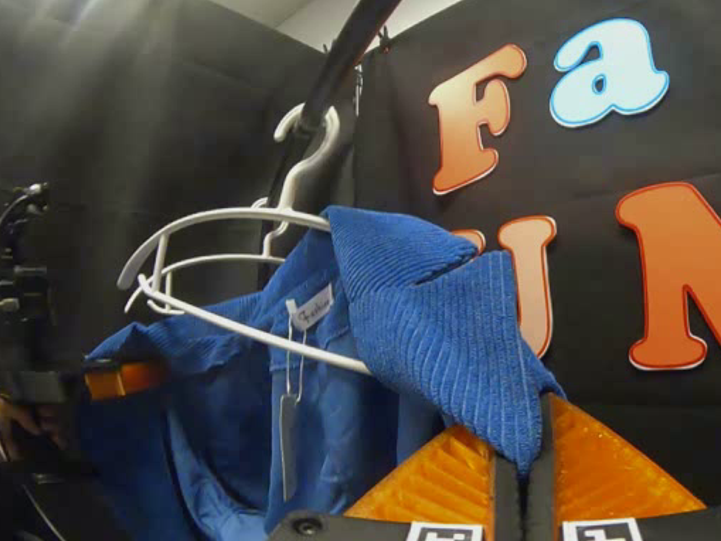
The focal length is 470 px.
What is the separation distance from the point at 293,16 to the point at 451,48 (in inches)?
82.78

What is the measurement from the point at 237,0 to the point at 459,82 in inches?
87.08

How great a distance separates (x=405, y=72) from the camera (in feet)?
3.679

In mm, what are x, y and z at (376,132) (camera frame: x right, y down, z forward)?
(29, -402, 1129)

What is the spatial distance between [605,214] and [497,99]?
38.7 centimetres

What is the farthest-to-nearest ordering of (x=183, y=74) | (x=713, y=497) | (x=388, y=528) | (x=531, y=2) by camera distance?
(x=183, y=74)
(x=531, y=2)
(x=713, y=497)
(x=388, y=528)

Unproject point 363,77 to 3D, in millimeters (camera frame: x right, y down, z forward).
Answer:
(-21, -631, 1223)

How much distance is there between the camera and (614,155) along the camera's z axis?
62.1 cm

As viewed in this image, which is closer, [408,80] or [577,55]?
[577,55]

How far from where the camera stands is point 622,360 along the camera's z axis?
0.604m

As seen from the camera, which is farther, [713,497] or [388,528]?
[713,497]

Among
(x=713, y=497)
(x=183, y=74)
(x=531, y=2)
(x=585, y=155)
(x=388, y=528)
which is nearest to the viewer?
(x=388, y=528)

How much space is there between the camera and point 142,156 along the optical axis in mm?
1018

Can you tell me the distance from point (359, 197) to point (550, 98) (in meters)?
0.542

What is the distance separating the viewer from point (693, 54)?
0.491 metres

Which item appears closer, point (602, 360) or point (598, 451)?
point (598, 451)

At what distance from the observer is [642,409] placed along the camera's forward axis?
56.8 cm

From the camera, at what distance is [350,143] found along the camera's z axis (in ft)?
3.897

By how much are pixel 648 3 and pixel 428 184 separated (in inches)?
25.42

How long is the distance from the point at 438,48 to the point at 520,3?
26.4 centimetres

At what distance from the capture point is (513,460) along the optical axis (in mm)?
101

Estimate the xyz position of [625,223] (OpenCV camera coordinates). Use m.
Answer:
(0.402, -0.075, 0.602)

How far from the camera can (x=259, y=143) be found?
3.745 ft
